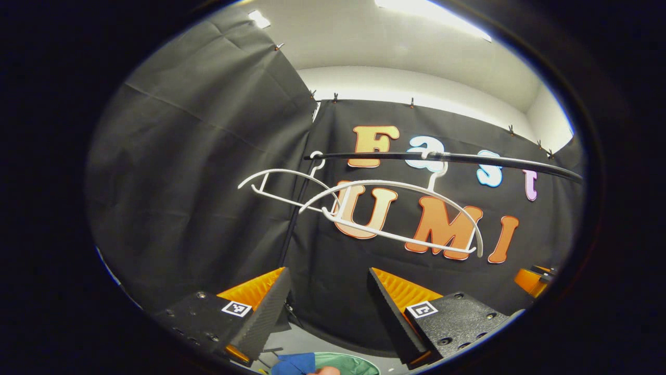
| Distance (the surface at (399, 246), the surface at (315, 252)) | 43.8 centimetres |
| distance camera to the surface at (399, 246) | 66.4 centimetres |
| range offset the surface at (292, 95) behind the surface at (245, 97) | 27.3 centimetres |
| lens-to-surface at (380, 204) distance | 73.6 centimetres |
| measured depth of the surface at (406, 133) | 77.7 centimetres |
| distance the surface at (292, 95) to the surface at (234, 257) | 112.6 centimetres |
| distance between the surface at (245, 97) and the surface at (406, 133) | 83.8 centimetres |
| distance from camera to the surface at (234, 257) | 72.2 centimetres |
